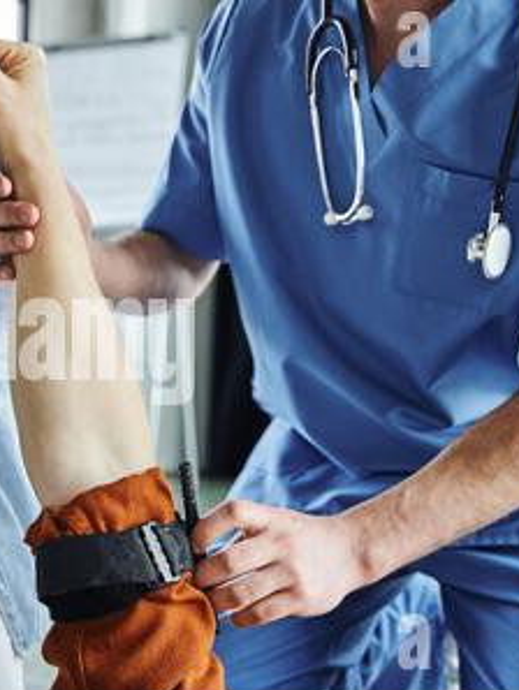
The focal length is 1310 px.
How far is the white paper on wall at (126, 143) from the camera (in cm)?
164.5
